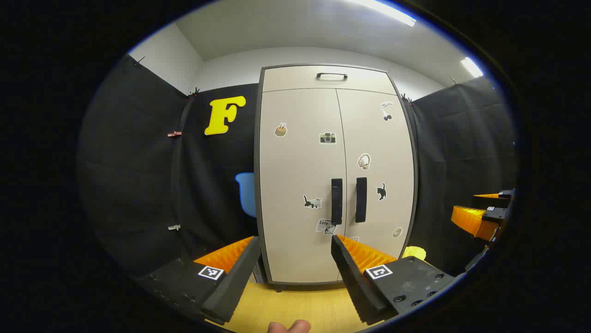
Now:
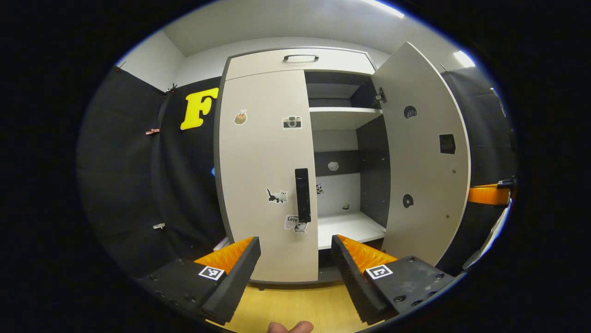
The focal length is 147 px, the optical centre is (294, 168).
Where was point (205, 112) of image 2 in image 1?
[230, 119]
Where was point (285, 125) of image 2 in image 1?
[321, 140]
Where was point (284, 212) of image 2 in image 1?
[317, 216]
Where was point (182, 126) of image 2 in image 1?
[206, 132]
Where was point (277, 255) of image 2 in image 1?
[304, 257]
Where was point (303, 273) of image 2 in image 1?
[326, 273]
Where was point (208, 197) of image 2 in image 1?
[229, 201]
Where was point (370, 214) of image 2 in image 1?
hidden
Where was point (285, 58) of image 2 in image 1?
[317, 76]
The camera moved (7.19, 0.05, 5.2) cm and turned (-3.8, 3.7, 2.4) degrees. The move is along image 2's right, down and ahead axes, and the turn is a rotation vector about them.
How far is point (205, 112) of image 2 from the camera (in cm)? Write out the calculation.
In image 1: (230, 119)
Lens distortion: too large to triangulate
Depth ≈ 72.9 cm
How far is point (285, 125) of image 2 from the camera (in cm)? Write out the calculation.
In image 1: (321, 140)
Lens distortion: too large to triangulate
Depth ≈ 36.3 cm
